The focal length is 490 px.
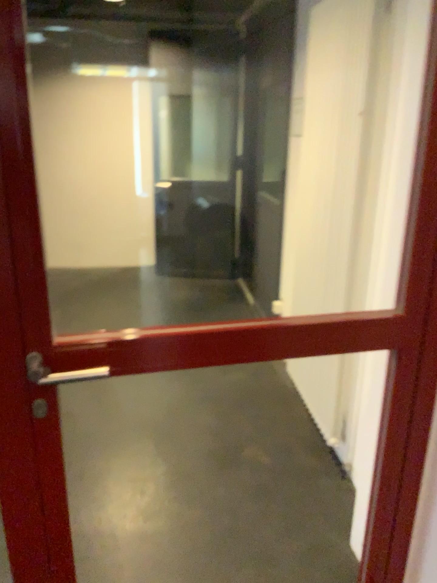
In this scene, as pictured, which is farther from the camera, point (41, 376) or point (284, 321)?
point (284, 321)

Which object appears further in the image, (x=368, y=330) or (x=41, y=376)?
(x=368, y=330)

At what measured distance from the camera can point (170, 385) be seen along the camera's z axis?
3.15m

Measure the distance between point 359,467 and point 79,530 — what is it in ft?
3.77

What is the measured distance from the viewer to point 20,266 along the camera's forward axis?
100 centimetres

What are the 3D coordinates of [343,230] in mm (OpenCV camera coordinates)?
(572, -250, 2229)

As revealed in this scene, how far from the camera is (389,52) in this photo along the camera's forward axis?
5.76 ft

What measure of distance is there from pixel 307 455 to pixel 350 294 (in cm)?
88

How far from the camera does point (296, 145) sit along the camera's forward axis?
7.87ft

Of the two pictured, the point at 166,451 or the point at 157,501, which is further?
the point at 166,451

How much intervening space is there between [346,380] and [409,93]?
1.25 metres

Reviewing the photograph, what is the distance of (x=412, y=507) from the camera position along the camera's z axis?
1.41 m

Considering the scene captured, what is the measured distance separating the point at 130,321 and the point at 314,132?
2.34m

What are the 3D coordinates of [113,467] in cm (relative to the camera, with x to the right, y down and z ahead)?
(-49, 86, 234)

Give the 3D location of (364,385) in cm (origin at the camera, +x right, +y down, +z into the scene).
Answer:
(61, 41, 203)

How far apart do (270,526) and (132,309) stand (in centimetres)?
265

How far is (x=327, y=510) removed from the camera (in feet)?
6.91

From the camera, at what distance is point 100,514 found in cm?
205

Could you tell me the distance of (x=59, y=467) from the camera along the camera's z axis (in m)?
1.18

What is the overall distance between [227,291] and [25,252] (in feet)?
12.8

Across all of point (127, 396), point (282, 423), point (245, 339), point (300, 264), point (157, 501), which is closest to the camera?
point (245, 339)

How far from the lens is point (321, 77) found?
217cm

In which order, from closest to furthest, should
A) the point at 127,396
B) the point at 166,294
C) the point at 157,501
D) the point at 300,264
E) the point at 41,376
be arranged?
the point at 41,376 → the point at 157,501 → the point at 300,264 → the point at 127,396 → the point at 166,294
